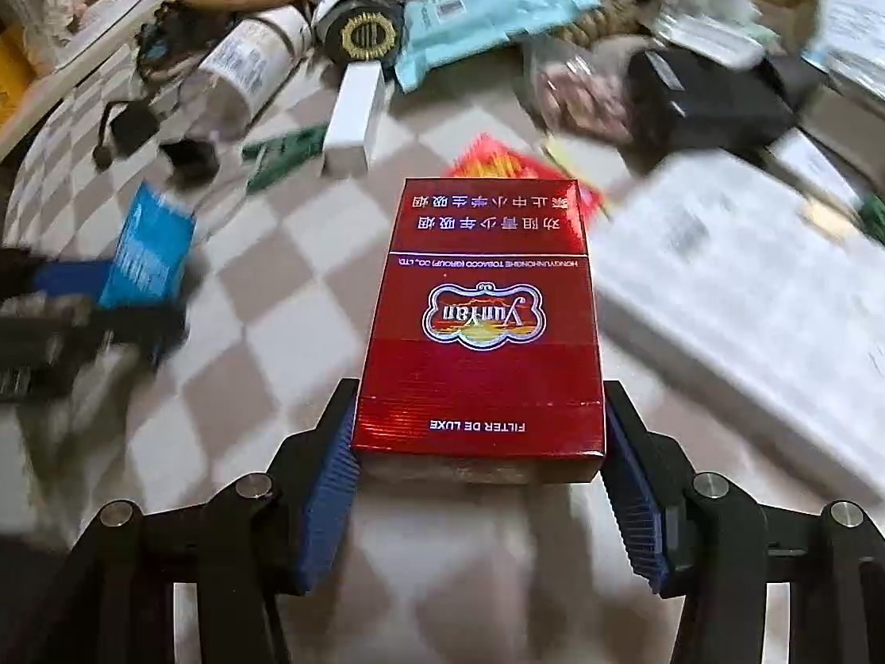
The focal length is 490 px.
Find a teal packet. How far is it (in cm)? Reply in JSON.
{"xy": [153, 245], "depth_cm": 17.2}
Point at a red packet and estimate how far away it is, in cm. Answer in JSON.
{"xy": [488, 158], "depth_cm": 21.6}
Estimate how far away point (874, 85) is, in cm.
15.8
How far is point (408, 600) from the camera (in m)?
0.122
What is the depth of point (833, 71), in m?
0.176
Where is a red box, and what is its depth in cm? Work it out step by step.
Location: (479, 384)
Edge pixels: (371, 330), (596, 330)
Span in pixels = 596 − 371 = 225 px
Actual span ≈ 5.2 cm
Distance from the camera = focal length × actual span ÷ span in pixels = 490 × 5.2 ÷ 225 = 11.3 cm
